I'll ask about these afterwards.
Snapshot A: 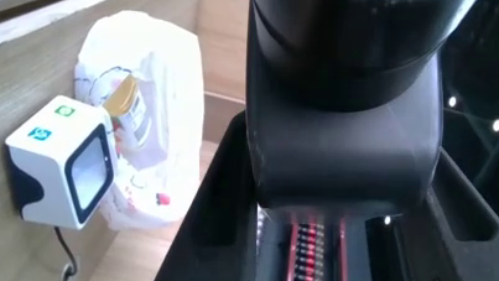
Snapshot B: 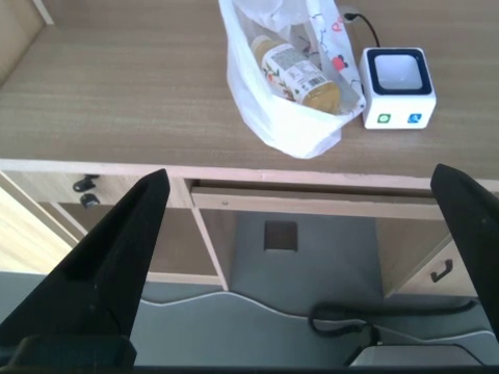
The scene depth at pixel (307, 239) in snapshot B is 47.0 inches.
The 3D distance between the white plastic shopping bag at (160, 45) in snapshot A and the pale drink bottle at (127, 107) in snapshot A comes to 3.5 inches.
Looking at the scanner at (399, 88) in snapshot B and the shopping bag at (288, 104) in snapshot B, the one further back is the scanner.
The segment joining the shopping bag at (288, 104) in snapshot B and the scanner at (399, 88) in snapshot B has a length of 7.6 inches.
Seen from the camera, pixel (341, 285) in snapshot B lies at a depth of 43.3 inches.
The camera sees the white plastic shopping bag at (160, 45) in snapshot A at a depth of 20.5 inches.
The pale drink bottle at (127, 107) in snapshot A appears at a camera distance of 21.2 inches.
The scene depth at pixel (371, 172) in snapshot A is 3.1 inches.
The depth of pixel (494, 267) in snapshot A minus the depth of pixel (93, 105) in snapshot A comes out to -16.6 inches.
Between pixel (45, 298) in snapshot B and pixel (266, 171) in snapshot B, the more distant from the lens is pixel (266, 171) in snapshot B.
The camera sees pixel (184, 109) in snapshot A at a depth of 26.2 inches.
